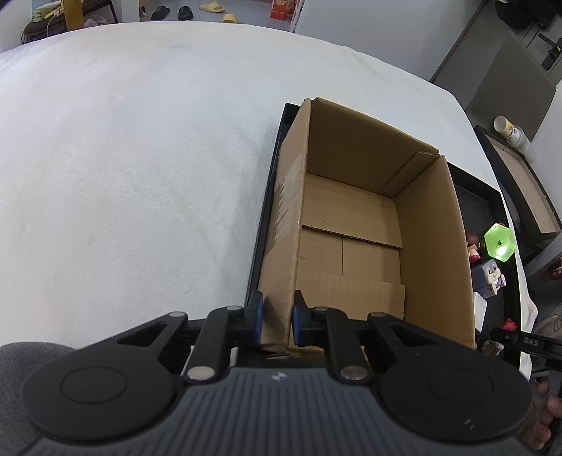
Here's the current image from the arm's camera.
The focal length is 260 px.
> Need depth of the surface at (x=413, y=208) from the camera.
The surface at (x=413, y=208) sits about 25.5 cm away.
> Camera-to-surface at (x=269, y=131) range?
Estimated at 31.9 cm.
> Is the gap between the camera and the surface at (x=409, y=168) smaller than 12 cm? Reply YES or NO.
NO.
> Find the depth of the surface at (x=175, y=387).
I'd say 5.3 cm.
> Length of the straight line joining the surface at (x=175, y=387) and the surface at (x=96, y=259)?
That's roughly 21.5 cm.
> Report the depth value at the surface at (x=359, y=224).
Approximately 26.5 cm.
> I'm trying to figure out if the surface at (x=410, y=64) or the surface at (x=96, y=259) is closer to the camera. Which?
Pretty sure it's the surface at (x=96, y=259).
